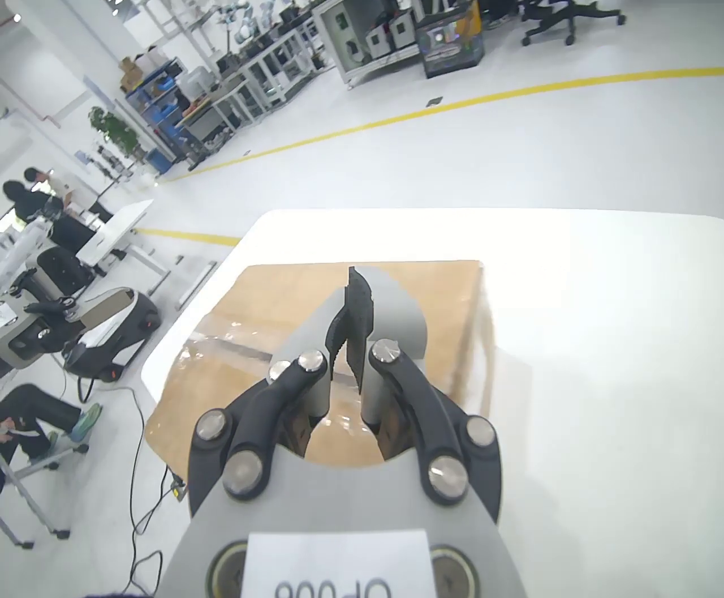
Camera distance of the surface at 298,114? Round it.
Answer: About 3.6 m.
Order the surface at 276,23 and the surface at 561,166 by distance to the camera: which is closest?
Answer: The surface at 561,166.
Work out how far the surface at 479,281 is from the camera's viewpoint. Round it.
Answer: About 0.2 m.
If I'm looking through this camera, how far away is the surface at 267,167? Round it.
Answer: About 2.9 m.
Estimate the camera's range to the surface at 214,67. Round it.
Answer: About 4.4 m.
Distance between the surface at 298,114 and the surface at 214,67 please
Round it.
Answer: About 2.3 m.
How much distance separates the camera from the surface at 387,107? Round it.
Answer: About 2.4 m.
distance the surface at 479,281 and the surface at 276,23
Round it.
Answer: About 5.9 m.
